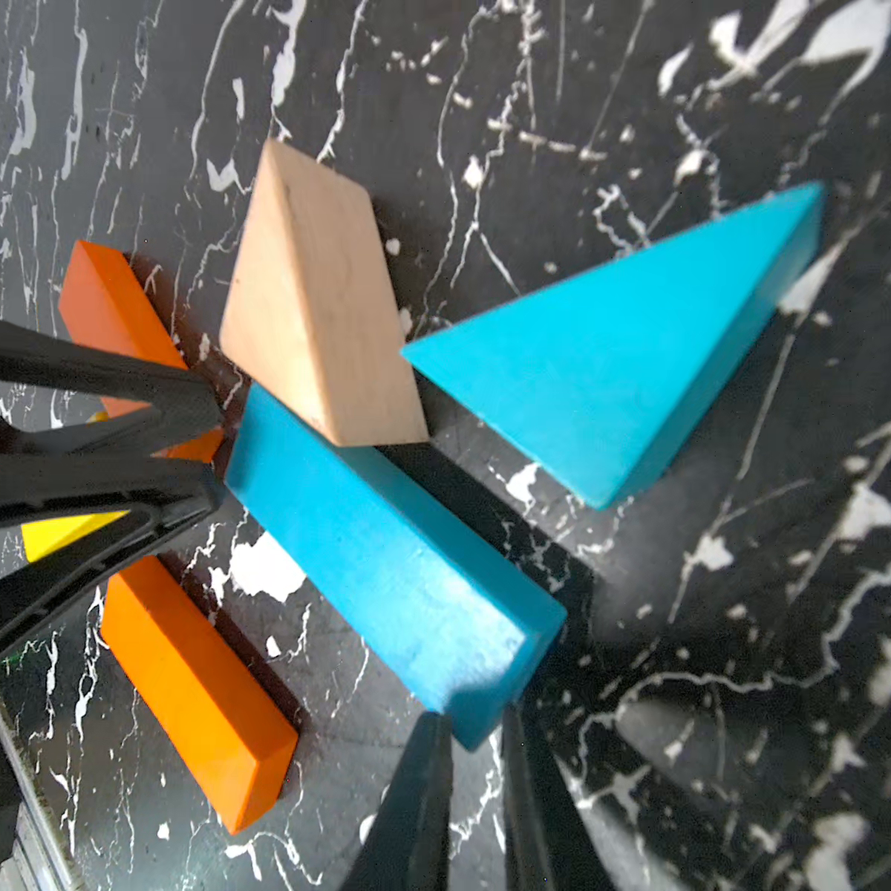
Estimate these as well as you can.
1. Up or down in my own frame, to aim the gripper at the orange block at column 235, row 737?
down
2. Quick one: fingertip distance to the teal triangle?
0.07 m
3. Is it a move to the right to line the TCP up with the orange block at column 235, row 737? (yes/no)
no
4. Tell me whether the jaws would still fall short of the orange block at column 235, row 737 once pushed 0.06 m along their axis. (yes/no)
no
